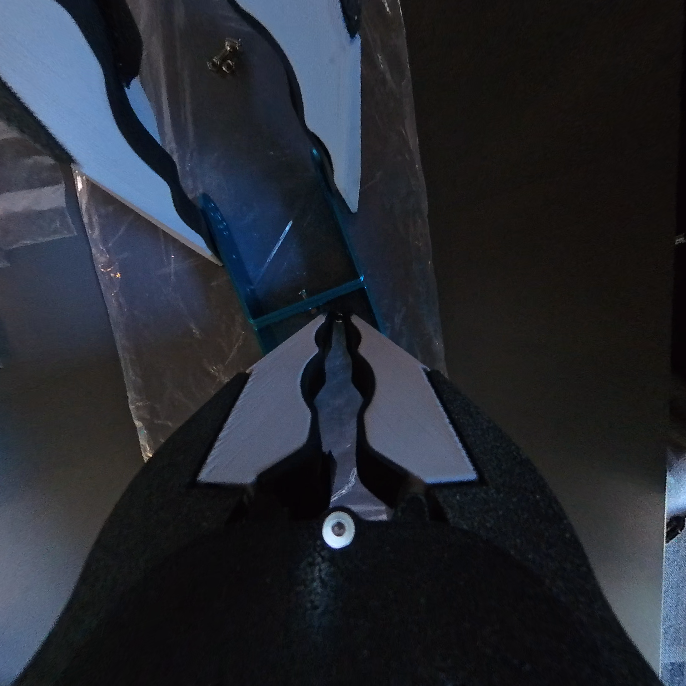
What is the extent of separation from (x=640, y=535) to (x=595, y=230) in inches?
7.09

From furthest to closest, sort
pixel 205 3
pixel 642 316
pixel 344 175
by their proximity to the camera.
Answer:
1. pixel 642 316
2. pixel 205 3
3. pixel 344 175

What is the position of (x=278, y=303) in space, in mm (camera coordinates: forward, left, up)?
(154, 35, 21)

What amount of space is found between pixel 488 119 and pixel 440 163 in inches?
1.23

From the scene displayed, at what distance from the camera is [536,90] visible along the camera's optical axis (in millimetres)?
143

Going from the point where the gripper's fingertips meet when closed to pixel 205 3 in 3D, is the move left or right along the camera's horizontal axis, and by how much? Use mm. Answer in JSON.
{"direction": "left", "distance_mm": 65}

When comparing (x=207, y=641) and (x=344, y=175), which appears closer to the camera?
(x=207, y=641)

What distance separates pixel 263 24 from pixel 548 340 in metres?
0.18

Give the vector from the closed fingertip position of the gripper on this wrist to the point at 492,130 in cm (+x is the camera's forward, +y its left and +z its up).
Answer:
(-0.7, -7.5, 9.3)

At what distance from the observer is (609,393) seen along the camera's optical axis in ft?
0.53

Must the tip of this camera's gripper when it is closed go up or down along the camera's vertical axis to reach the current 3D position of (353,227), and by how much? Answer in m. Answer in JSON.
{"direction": "up", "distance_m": 0.046}

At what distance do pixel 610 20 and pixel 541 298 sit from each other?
0.444 feet

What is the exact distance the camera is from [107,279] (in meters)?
0.15

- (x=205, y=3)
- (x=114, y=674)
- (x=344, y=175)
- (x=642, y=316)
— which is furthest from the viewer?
(x=642, y=316)

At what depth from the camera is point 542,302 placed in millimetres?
156

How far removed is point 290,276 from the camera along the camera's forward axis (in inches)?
6.01

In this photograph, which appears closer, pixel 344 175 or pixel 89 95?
pixel 89 95

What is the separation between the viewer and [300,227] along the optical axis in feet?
0.49

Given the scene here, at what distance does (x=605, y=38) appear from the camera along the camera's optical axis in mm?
141

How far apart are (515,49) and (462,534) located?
209mm

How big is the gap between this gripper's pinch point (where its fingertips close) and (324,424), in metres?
0.06

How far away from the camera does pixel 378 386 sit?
9.0 cm

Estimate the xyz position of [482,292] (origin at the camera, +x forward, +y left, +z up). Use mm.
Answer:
(155, -75, 27)

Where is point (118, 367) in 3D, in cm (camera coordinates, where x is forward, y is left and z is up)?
(15.7, 12.3, -1.3)

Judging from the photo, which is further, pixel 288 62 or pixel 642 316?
pixel 642 316

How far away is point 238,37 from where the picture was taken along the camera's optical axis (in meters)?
0.14

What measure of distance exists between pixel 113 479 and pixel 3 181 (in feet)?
0.54
